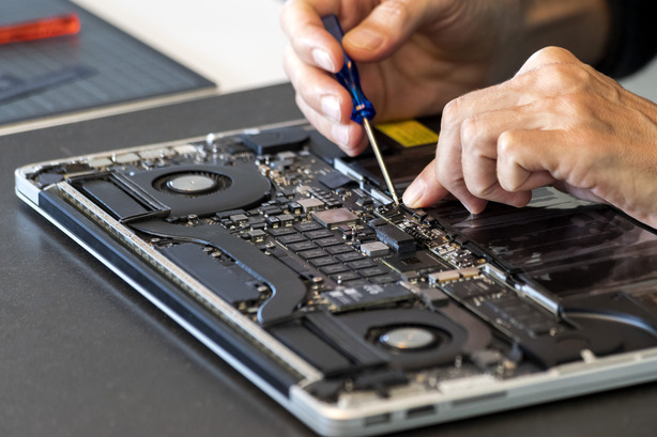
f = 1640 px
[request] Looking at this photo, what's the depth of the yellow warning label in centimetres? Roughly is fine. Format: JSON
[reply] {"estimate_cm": 83}
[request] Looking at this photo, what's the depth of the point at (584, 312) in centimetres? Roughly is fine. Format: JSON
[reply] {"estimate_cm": 60}
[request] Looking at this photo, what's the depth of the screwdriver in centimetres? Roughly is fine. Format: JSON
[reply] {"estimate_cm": 79}
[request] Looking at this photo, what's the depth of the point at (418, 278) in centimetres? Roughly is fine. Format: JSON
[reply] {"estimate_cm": 63}
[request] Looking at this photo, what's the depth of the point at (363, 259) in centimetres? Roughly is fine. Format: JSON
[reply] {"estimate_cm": 65}
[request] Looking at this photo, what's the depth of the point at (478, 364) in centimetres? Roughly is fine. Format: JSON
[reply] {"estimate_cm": 57}
